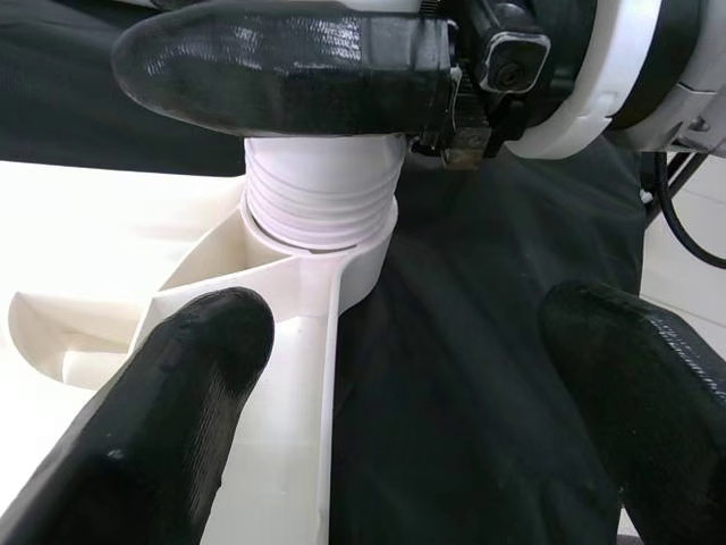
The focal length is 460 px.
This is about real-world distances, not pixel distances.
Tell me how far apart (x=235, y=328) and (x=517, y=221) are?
7.72 inches

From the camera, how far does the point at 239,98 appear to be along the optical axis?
83mm

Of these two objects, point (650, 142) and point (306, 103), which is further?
point (650, 142)

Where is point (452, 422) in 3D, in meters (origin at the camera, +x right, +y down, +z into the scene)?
(0.032, 0.055, 0.167)

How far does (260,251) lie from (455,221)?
11.3cm

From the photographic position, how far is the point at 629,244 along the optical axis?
243 millimetres

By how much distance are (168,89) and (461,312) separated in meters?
0.152

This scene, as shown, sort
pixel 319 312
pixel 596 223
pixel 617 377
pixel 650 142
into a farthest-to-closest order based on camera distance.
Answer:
pixel 596 223 > pixel 319 312 > pixel 650 142 > pixel 617 377

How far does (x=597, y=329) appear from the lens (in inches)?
3.13

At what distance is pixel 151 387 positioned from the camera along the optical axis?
0.060 metres

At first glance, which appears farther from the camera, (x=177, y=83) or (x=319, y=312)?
(x=319, y=312)

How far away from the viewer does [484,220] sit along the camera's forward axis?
243 millimetres

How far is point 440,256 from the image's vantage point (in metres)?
0.224

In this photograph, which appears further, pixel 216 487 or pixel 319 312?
pixel 319 312

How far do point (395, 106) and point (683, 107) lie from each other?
0.224 feet

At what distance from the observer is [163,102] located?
0.286ft

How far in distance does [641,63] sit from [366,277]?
11.7 centimetres

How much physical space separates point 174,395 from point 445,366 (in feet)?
0.448

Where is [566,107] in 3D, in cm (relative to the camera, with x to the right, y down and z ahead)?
(4.5, -3.6, 10.2)

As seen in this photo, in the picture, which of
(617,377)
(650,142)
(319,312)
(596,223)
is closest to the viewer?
(617,377)

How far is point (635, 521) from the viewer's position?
7.0cm

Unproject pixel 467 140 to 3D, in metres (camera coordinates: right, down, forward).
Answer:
(0.024, -0.030, 0.107)

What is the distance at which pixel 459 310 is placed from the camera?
0.203m
